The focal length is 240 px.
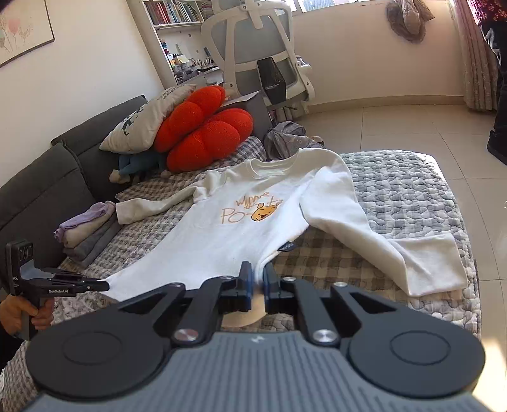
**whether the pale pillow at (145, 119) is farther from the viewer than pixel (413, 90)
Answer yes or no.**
no

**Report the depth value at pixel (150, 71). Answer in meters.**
1.35

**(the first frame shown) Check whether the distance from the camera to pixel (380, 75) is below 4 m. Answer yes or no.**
yes

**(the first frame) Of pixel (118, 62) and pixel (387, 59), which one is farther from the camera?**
pixel (387, 59)

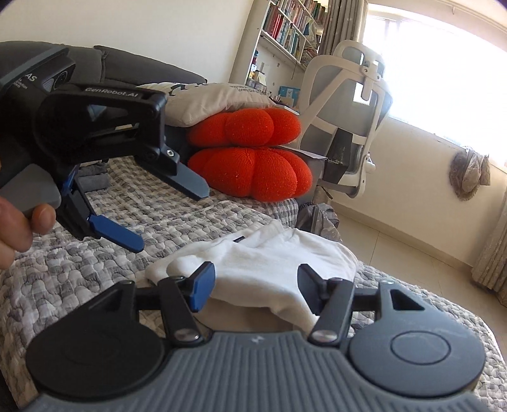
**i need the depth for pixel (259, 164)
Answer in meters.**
0.56

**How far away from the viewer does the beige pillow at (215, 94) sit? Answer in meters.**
0.61

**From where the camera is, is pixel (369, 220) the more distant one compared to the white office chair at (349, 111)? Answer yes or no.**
yes

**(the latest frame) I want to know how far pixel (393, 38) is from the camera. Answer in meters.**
1.62

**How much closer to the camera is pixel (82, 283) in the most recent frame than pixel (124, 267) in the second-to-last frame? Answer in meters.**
0.28

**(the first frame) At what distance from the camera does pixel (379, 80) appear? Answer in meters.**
1.75

